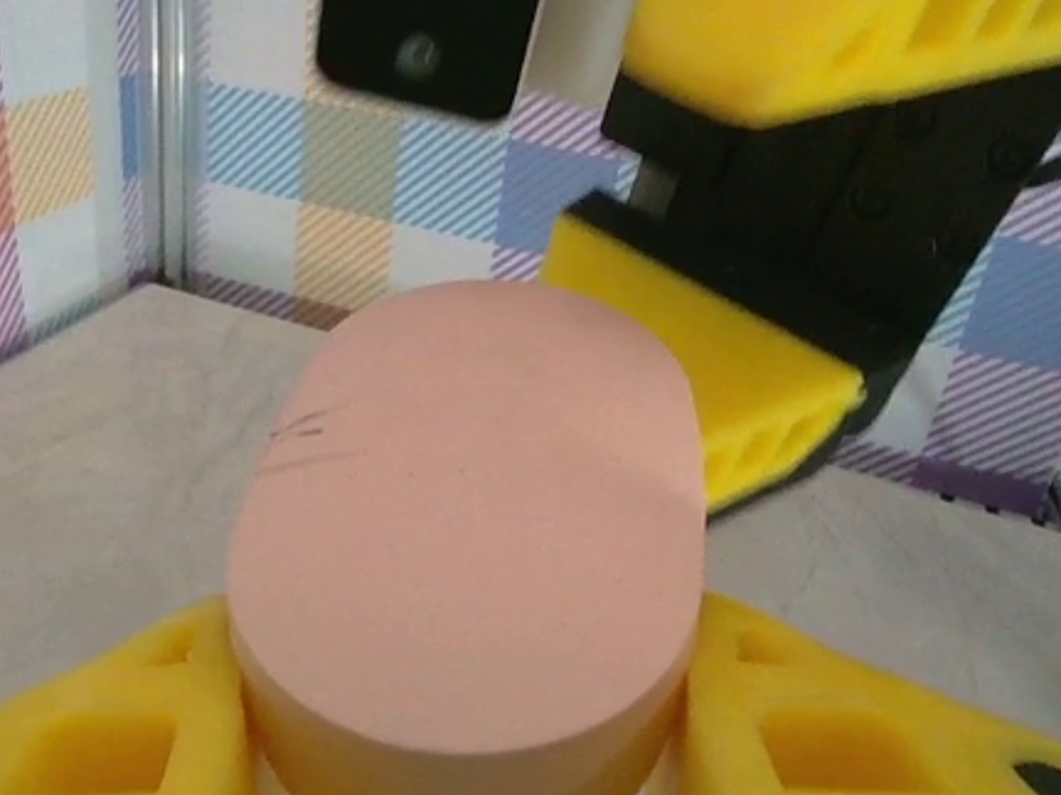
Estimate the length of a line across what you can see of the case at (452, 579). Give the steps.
Physical size: about 3.6 cm
Edges: (227, 579), (702, 579)
Apparent size = 702 - 227 = 475 px
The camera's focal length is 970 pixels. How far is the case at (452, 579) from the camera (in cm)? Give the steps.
Distance from the camera = focal length * physical size / apparent size = 970 * 3.6 / 475 = 7.4 cm
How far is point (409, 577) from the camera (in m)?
0.072
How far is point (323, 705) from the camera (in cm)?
6.5
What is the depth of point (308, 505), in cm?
7.8
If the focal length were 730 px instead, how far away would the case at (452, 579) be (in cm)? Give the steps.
Distance from the camera = focal length * physical size / apparent size = 730 * 3.6 / 475 = 5.5 cm
